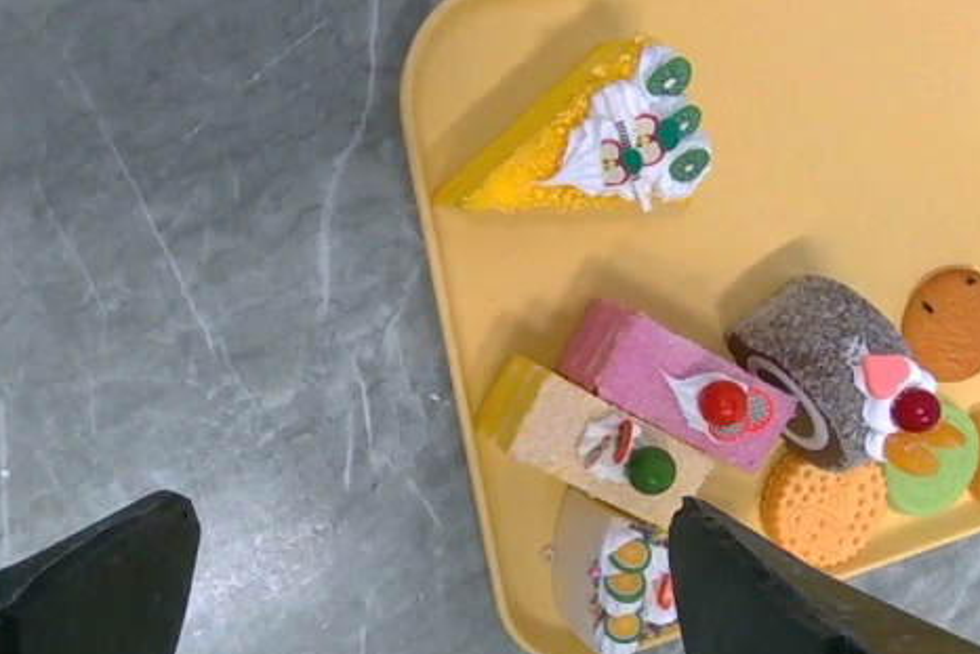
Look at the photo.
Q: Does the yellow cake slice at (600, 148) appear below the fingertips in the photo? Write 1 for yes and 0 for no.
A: 0
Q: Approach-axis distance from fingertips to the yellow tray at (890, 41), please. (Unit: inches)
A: 8.1in
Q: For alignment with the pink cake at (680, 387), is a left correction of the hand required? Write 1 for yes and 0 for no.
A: 0
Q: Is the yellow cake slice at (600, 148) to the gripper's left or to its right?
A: right
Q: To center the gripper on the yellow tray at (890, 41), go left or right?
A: right
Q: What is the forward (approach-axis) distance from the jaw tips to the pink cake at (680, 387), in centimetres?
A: 9.5cm
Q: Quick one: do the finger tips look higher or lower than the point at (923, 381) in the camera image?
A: lower
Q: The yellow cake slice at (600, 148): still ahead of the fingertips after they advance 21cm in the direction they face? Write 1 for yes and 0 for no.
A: 0
